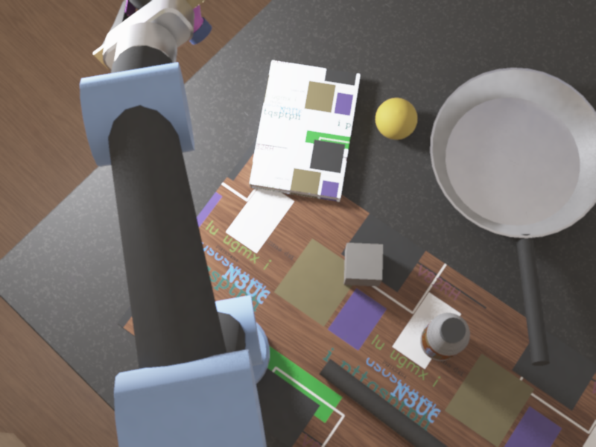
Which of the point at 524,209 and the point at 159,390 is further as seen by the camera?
the point at 524,209

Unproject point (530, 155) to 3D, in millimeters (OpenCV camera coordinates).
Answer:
(321, -94, 1279)

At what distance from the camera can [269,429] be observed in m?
1.19

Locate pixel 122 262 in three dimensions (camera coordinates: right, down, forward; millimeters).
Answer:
(-236, 53, 1245)

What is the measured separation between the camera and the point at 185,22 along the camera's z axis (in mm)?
888

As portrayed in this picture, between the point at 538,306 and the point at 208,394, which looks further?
the point at 538,306

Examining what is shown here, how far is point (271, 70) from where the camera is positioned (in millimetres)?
1292

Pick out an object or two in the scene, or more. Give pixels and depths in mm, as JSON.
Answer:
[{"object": "pan", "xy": [518, 165], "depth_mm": 1276}, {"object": "bottle", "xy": [445, 337], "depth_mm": 1111}]

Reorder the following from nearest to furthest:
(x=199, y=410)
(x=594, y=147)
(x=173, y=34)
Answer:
(x=199, y=410) → (x=173, y=34) → (x=594, y=147)

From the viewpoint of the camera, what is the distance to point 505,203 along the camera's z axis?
1262 millimetres

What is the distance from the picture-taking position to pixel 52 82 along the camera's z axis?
2.19 meters

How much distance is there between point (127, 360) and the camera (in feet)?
3.98

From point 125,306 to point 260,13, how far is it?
463mm

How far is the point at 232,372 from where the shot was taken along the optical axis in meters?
0.57

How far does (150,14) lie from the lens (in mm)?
890

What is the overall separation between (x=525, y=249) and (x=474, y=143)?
17.3cm

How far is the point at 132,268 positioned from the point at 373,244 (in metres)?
0.59

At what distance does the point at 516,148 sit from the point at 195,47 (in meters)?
1.12
